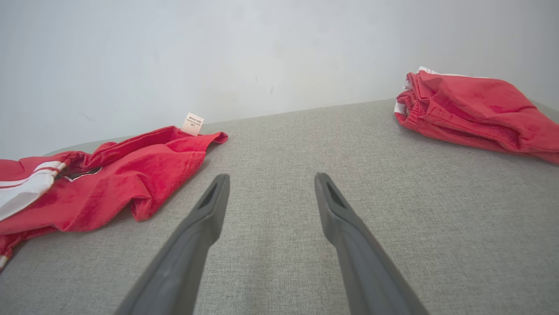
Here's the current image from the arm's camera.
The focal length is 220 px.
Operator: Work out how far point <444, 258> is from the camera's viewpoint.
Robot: ~14.0 cm.
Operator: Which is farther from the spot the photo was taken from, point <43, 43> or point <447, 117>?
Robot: Point <43, 43>.
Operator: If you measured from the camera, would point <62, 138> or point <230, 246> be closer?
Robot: Point <230, 246>.
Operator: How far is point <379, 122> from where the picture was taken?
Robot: ~29.4 cm.
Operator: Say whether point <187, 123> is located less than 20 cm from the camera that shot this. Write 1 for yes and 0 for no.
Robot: 0
